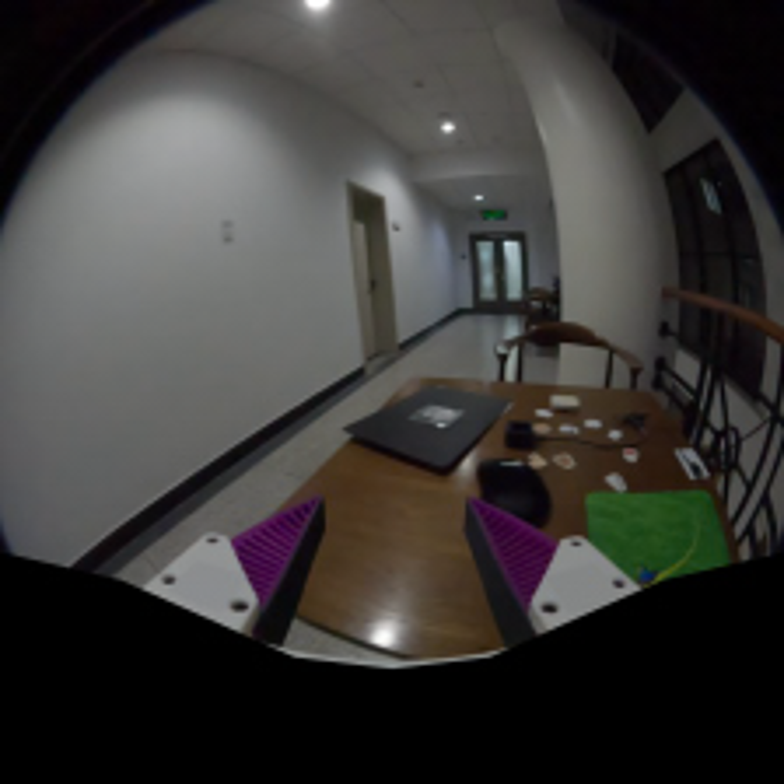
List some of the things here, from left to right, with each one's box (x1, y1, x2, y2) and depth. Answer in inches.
- black laptop: [346, 385, 511, 472]; 22.4 in
- glass double door: [472, 234, 528, 312]; 240.2 in
- black computer mouse: [476, 458, 553, 528]; 13.9 in
- wooden chair: [497, 322, 644, 388]; 47.5 in
- black power adapter: [504, 420, 539, 452]; 19.0 in
- wooden chair: [522, 287, 556, 332]; 175.8 in
- small white card: [606, 472, 626, 494]; 13.9 in

